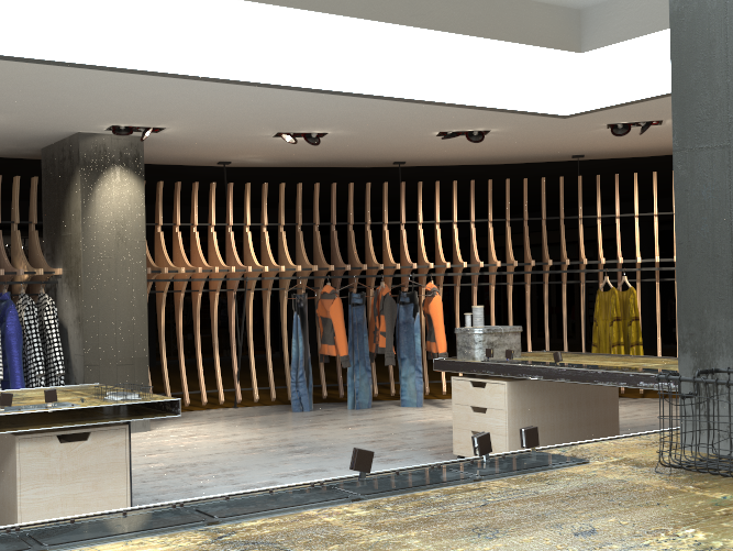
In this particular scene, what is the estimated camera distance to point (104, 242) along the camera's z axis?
8821 millimetres

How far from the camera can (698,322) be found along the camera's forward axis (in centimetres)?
318

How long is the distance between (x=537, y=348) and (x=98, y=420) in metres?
16.5

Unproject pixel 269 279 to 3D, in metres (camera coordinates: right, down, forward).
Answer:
(-1.08, 0.05, 10.77)

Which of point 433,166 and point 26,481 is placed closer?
point 26,481

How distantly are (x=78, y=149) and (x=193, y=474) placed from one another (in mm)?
3465

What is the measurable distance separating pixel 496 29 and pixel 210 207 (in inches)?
247

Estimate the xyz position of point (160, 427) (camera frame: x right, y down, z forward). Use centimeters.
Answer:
(-199, 147, 929)

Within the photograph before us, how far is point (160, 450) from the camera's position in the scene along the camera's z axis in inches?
312

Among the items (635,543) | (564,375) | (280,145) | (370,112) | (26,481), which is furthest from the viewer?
(280,145)

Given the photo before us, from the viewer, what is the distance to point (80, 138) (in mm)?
8716

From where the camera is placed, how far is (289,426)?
9243mm

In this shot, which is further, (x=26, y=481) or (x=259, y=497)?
(x=26, y=481)

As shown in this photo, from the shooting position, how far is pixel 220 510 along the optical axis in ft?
7.68

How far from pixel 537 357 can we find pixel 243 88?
296cm

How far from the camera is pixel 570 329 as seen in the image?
2181cm

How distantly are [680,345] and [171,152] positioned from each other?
773 centimetres

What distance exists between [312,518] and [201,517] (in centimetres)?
26

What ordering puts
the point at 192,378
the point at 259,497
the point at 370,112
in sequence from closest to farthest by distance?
the point at 259,497
the point at 370,112
the point at 192,378

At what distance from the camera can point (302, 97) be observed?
7516 millimetres

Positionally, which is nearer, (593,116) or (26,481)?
(26,481)

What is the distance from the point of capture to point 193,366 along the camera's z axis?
56.2ft

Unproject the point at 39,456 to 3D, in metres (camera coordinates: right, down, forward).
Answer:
(-1.57, 0.87, 4.57)
